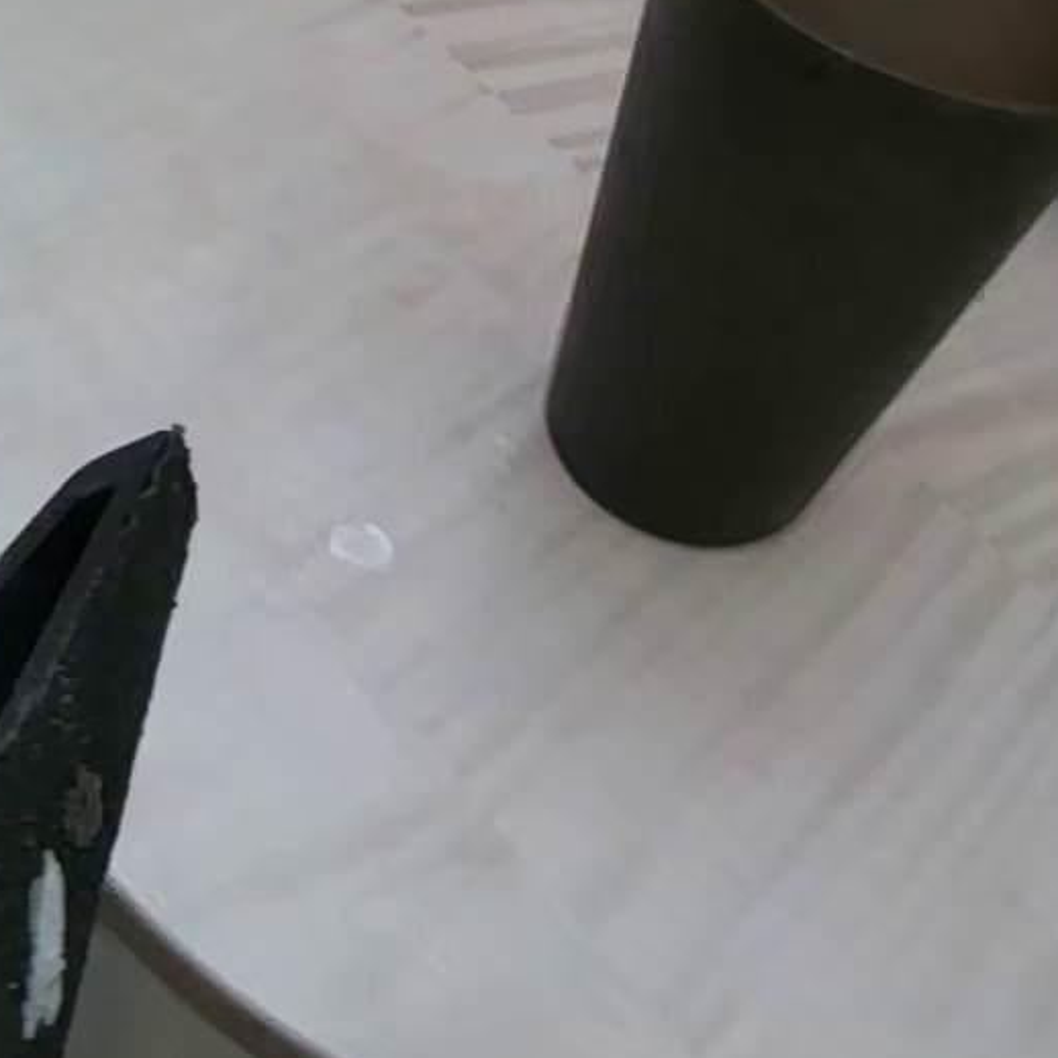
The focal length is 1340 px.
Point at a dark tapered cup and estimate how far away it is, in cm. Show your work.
Location: (840, 256)
Edge pixels: (612, 145), (1012, 245)
Span in pixels = √((1012 − 612)² + (245 − 145)²) = 412 px
Real span ≈ 7.0 cm
Distance = focal length × real span ÷ span in pixels = 1340 × 7.0 ÷ 412 = 22.8 cm
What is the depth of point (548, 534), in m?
0.275
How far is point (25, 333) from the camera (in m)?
0.275
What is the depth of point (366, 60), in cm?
36.3
